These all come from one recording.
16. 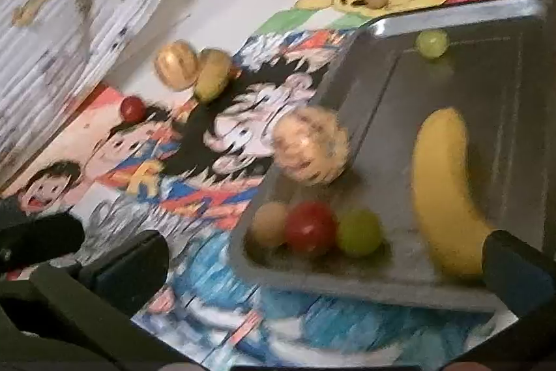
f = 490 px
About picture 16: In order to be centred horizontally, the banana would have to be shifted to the left.
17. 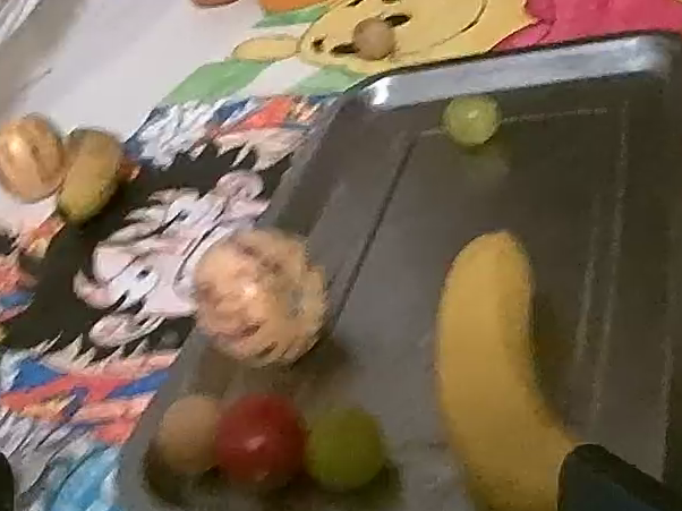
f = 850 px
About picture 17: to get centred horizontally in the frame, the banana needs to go left.
